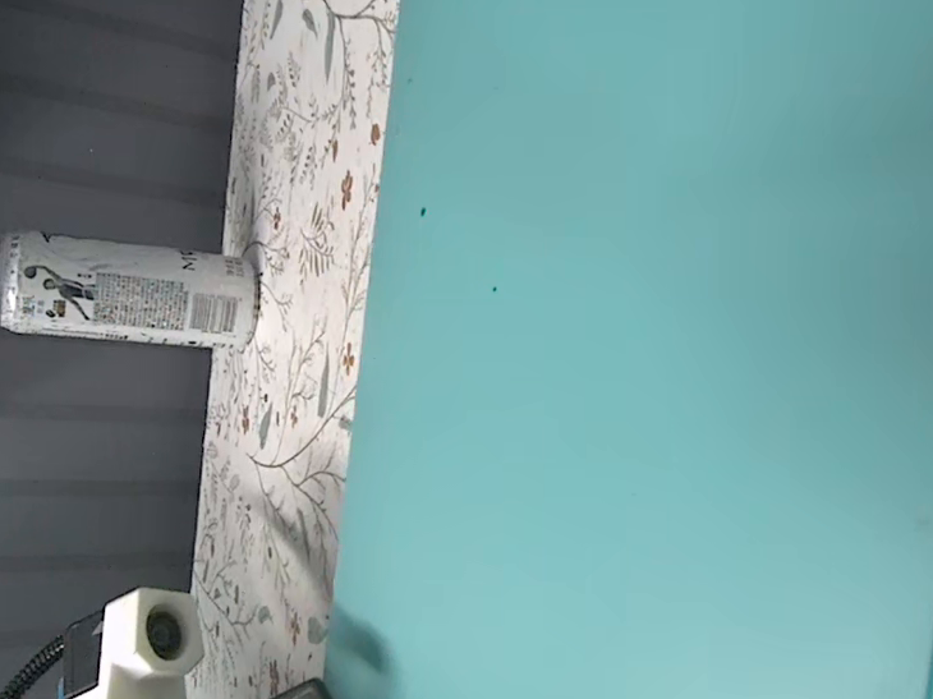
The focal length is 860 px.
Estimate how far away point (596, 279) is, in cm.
22.3
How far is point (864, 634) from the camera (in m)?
0.150
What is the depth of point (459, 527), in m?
0.278
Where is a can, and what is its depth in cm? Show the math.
Pixel: (79, 288)
Edges: (123, 339), (131, 244)
Apparent span = √((131 − 123)² + (339 − 244)²) = 95 px
Real span ≈ 5.4 cm
Distance = focal length × real span ÷ apparent span = 860 × 5.4 ÷ 95 = 48.9 cm
